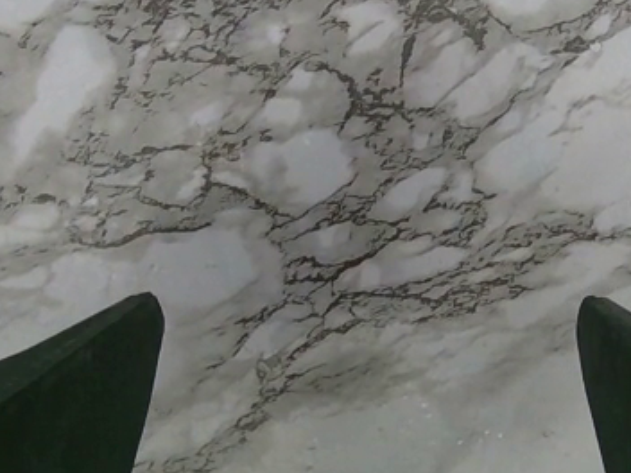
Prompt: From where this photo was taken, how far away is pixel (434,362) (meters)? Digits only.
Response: 0.224

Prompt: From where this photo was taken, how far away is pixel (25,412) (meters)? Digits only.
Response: 0.101

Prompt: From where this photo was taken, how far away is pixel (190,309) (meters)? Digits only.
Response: 0.217

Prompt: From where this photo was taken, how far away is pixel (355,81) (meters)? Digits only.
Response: 0.210

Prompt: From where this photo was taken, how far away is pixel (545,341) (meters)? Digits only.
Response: 0.225

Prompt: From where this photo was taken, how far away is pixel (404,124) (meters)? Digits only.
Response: 0.212

